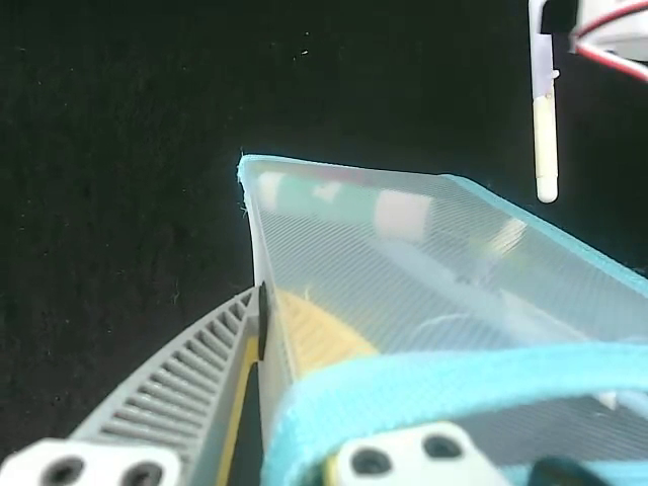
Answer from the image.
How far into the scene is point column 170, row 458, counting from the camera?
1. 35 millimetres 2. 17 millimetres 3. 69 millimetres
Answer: 3.
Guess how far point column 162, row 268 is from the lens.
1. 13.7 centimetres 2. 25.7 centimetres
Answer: 2.
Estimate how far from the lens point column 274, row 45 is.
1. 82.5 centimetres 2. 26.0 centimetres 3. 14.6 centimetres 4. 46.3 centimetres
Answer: 2.
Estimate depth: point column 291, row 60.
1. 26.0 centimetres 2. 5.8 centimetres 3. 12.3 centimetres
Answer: 1.
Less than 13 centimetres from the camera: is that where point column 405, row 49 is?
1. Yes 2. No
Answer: 2.
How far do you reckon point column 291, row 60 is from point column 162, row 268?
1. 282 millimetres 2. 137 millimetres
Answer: 2.
